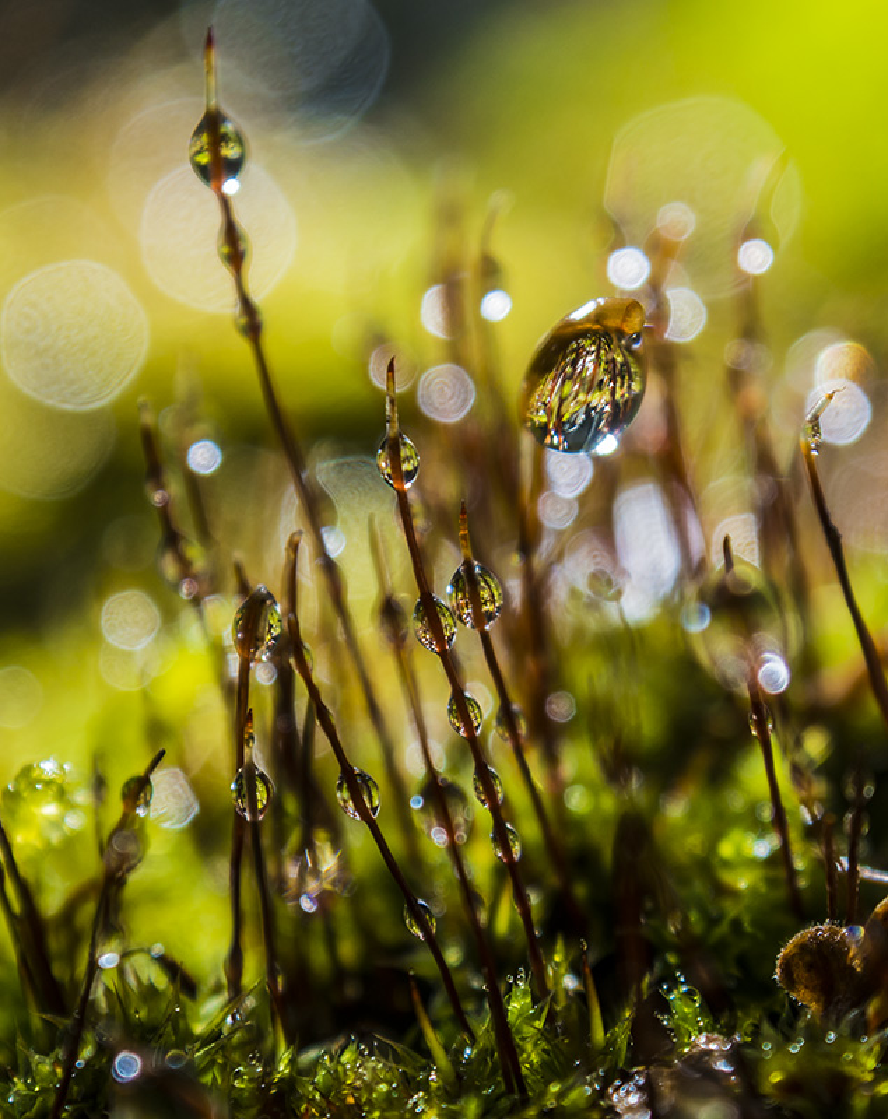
Checking: how far is the glistening water bead at [586, 376] from my camera right now, in cm? Roughly is fine. Reply in plain English.
Answer: Looks like 3 centimetres.
Tell me how far into the scene point [568, 368] sits, measured from the camera. Measure in cm. Roughly is fine. Reply in plain English.
Answer: 3 centimetres, roughly.
What's the range from the camera to the stem with droplet at tip at [283, 425], in cm? Roughly is fine. Reply in plain English.
Answer: Roughly 3 centimetres.
What's the distance to point [718, 818] from the camera position, in cm? Roughly is fine. Reply in plain English.
Answer: About 4 centimetres from the camera.
Can you estimate how far the glistening water bead at [586, 376] is from point [839, 676], in cm? Roughly is fine. Reply in plain English.
Answer: About 2 centimetres, straight-line.
At what distance from the camera does point [684, 835] appear, in cm? Roughly is fine. Reply in plain English.
Answer: Depth: 4 centimetres.
If I'm looking through this camera, how far away is point [839, 676], in cm? Roughly is fine. Reply in plain English.
Answer: Its depth is about 4 centimetres.
